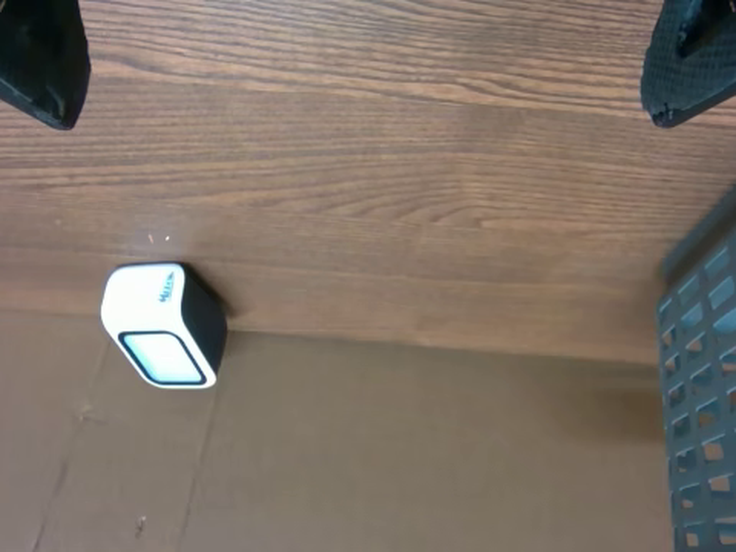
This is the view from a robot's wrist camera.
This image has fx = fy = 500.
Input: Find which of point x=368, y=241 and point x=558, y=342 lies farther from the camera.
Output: Point x=558, y=342.
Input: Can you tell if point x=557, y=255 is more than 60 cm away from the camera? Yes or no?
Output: No.
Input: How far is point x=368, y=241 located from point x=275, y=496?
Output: 30.6 cm.
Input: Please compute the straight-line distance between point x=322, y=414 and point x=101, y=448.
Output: 24.6 cm.
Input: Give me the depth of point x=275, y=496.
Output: 54.3 cm.
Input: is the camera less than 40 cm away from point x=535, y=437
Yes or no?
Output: No.
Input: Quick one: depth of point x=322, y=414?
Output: 59.0 cm.
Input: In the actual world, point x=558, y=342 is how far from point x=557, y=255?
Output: 19.3 cm.
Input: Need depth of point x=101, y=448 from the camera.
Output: 55.6 cm.
